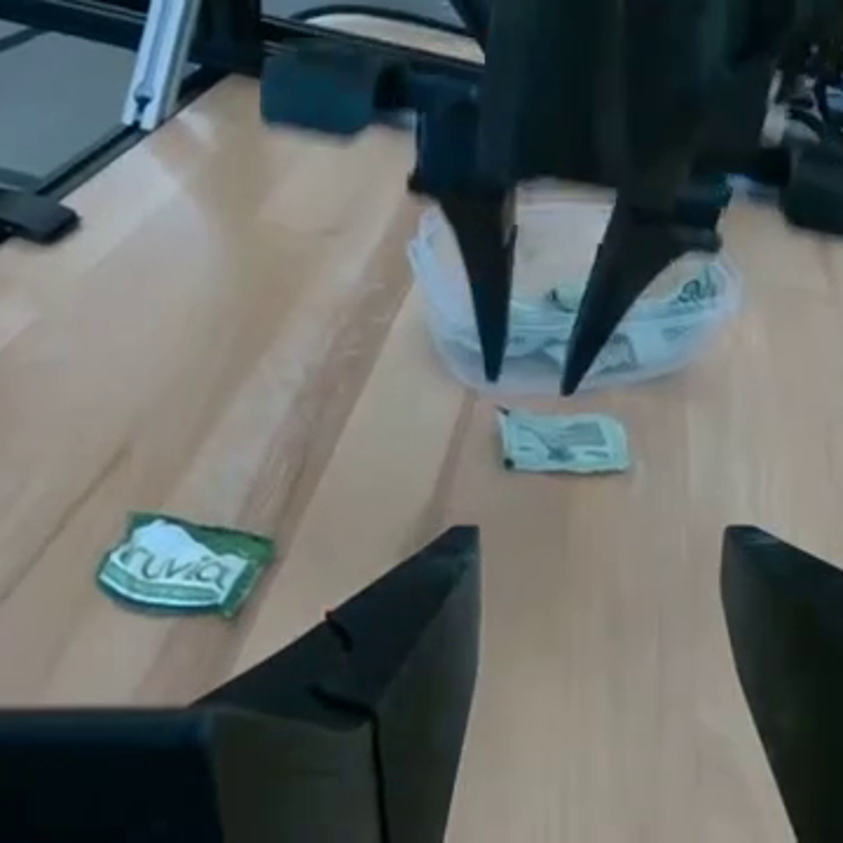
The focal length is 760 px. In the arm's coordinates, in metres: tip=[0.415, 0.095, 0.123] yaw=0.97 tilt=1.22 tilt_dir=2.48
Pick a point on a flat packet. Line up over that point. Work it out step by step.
Flat packet: pixel (565, 441)
Going straight down, the gripper lands: below the picture
Gap right in the picture ~ 0.023 m
Gap up in the picture ~ 0.163 m
Picture right, in the arm's axes = (cos(yaw), sin(yaw)) = (cos(0.97), sin(0.97)) = (0.565, 0.825)
Picture up, in the arm's axes = (-sin(yaw), cos(yaw)) = (-0.825, 0.565)
Move = gap right * picture right + gap up * picture up = 0.023 * (0.565, 0.825) + 0.163 * (-0.825, 0.565) = (-0.121, 0.111) m
Goal = tip + move = (0.415, 0.095) + (-0.121, 0.111) = (0.294, 0.206) m
Distance to move = sqrt((-0.121)**2 + 0.111**2) = 0.164 m
Already lined up (within 0.02 m)? 0.164 >= 0.02, so no
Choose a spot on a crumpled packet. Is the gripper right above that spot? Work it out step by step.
Crumpled packet: pixel (188, 567)
Going straight down, the gripper lands: below the picture
Gap right in the picture ~ -0.100 m
Gap up in the picture ~ 0.079 m
Picture right, in the arm's axes = (cos(yaw), sin(yaw)) = (cos(0.97), sin(0.97)) = (0.565, 0.825)
Picture up, in the arm's axes = (-sin(yaw), cos(yaw)) = (-0.825, 0.565)
Move = gap right * picture right + gap up * picture up = -0.100 * (0.565, 0.825) + 0.079 * (-0.825, 0.565) = (-0.122, -0.038) m
Goal = tip + move = (0.415, 0.095) + (-0.122, -0.038) = (0.293, 0.057) m
Distance to move = sqrt((-0.122)**2 + (-0.038)**2) = 0.128 m
Lined up (within 0.02 m)? 0.128 >= 0.02, so no
